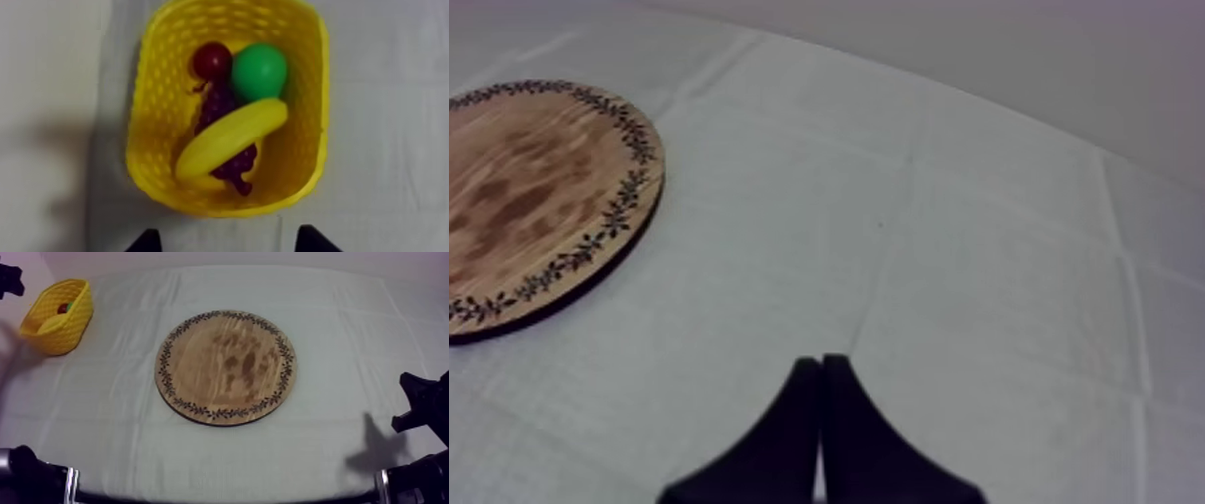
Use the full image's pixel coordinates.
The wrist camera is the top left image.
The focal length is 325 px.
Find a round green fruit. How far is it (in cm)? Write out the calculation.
Position in the image: (259, 71)
Opposite edges: (231, 76), (287, 66)
Size in the image = sqrt((287 - 231)**2 + (76 - 66)**2) = 57 px
Real size ~ 6.1 cm
Distance = focal length * real size / size in the image = 325 * 6.1 / 57 = 34.8 cm
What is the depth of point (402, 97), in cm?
36.7
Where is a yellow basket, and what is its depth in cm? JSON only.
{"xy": [313, 127], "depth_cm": 29.4}
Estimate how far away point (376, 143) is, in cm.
36.8
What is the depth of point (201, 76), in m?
0.360
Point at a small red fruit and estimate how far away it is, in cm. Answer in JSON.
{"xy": [212, 59], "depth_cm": 35.0}
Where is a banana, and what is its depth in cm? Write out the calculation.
Position in the image: (228, 135)
Opposite edges: (175, 171), (282, 101)
Size in the image = sqrt((282 - 175)**2 + (171 - 101)**2) = 128 px
Real size ~ 13.2 cm
Distance = focal length * real size / size in the image = 325 * 13.2 / 128 = 33.5 cm
